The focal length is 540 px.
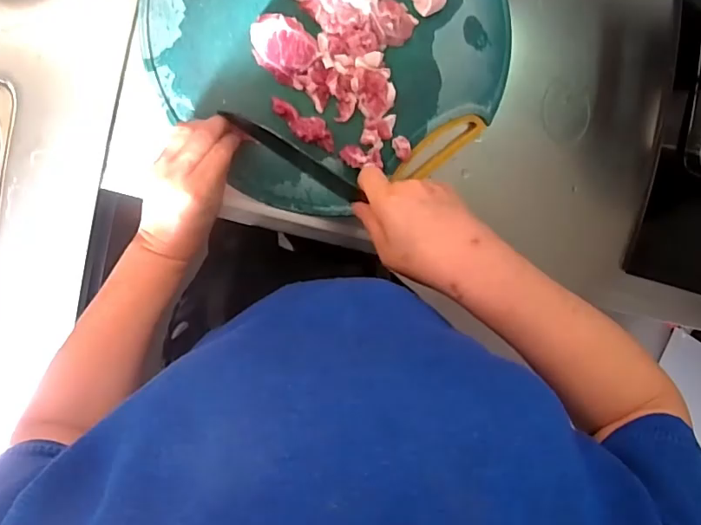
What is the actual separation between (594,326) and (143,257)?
0.371 m

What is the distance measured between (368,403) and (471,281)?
14.7cm

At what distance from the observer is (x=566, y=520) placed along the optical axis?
223 mm

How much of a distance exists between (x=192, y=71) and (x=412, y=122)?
212 millimetres

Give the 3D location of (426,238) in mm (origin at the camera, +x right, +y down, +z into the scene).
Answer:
(56, -16, 386)

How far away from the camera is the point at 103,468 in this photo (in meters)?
0.230

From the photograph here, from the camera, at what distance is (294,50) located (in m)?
0.424

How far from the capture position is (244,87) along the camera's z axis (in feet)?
1.485

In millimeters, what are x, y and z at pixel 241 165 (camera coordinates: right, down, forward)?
(-100, -90, 479)

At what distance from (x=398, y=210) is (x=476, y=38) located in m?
0.219

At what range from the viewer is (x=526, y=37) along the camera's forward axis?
20.64 inches

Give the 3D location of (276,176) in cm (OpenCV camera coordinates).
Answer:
(-6.9, -8.0, 48.7)

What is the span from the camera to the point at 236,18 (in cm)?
42.9

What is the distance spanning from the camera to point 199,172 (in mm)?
407

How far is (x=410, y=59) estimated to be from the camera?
475 millimetres

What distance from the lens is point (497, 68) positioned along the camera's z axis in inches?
19.74
